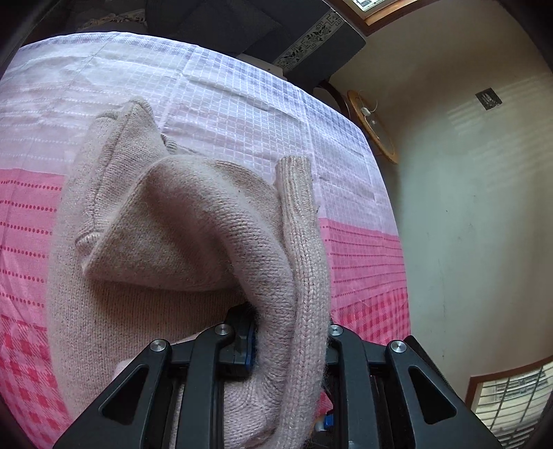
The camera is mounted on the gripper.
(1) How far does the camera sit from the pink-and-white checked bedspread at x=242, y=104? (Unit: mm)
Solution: ~263mm
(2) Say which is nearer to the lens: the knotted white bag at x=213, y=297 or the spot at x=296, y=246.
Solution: knotted white bag not found
